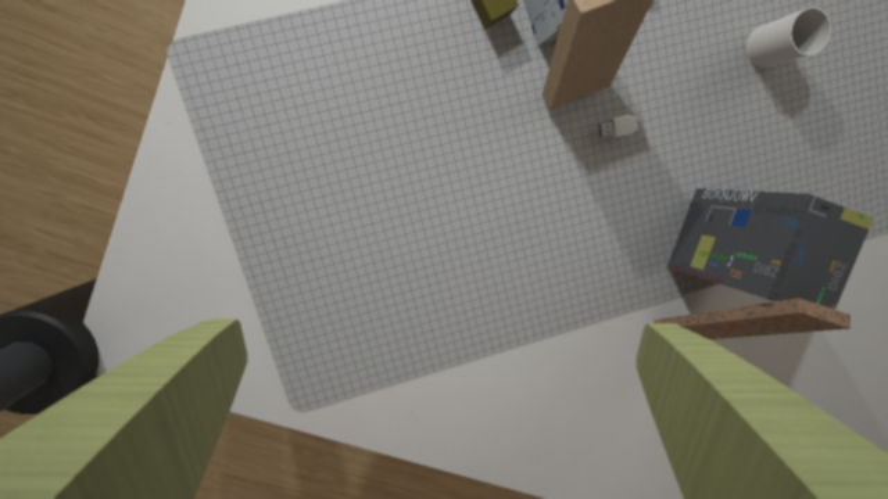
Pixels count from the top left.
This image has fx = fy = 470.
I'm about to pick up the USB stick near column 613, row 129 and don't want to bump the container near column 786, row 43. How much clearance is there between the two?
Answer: About 12.9 centimeters
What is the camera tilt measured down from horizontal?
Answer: About 78°
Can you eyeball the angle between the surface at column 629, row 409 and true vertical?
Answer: About 90°
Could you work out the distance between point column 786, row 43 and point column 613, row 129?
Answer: About 15.7 centimeters
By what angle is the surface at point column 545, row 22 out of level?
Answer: About 90°
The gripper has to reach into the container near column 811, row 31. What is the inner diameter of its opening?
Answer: About 3.7 centimeters
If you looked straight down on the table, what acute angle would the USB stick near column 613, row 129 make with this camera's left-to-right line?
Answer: About 12°
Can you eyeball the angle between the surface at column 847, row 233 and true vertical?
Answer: About 90°
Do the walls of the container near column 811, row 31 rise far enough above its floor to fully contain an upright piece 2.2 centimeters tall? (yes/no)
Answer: Yes
